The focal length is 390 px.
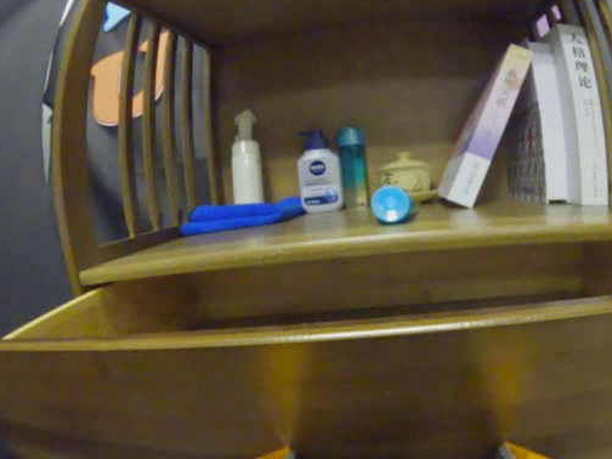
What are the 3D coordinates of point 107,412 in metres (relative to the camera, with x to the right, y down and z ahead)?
(-0.102, 0.090, 0.149)

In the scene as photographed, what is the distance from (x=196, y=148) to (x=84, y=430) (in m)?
0.52

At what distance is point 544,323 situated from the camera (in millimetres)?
106

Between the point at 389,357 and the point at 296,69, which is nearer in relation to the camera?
the point at 389,357

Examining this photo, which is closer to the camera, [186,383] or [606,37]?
[186,383]

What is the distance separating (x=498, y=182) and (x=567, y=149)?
0.573 ft

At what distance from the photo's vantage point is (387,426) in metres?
0.12

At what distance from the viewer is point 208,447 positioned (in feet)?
0.46

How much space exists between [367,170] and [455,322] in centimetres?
49.8

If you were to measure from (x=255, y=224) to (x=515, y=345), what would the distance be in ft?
1.29

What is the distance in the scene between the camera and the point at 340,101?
1.921 ft

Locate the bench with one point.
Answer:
(390, 227)

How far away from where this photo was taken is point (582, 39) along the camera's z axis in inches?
12.87

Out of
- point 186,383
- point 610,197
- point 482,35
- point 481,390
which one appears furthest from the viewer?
point 482,35

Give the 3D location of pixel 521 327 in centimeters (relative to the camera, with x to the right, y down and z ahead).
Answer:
(6.9, 3.5, 10.8)

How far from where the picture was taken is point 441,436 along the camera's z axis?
119mm

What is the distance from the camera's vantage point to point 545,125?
38.0 cm

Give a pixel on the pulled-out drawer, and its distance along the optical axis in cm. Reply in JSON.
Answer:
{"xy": [390, 379], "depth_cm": 11.9}

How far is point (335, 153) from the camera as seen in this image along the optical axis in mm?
593
